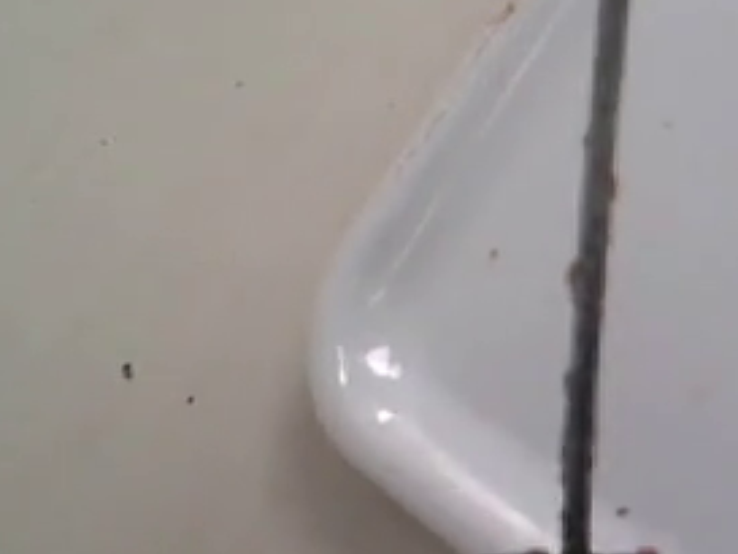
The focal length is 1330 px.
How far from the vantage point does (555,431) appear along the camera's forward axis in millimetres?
219

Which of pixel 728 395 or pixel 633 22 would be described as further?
pixel 633 22

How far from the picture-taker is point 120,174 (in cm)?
30.5

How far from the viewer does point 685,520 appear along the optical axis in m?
0.201

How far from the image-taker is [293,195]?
0.274m

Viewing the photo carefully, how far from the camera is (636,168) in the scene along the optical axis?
22.8 cm

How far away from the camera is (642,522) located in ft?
0.671

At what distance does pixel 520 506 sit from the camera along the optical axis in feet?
0.705

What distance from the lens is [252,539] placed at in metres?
0.248

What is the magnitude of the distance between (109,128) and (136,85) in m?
0.012

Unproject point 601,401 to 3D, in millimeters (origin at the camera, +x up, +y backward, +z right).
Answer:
(-21, -216, 38)

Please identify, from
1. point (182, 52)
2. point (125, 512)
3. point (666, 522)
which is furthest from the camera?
point (182, 52)

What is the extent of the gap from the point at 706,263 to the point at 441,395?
53 mm

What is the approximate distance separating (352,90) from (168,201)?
4.8 centimetres

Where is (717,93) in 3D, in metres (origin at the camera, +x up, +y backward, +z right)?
(0.032, -0.225, 0.060)

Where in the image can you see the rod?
[606, 117]

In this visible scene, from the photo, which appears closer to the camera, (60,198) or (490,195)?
(490,195)
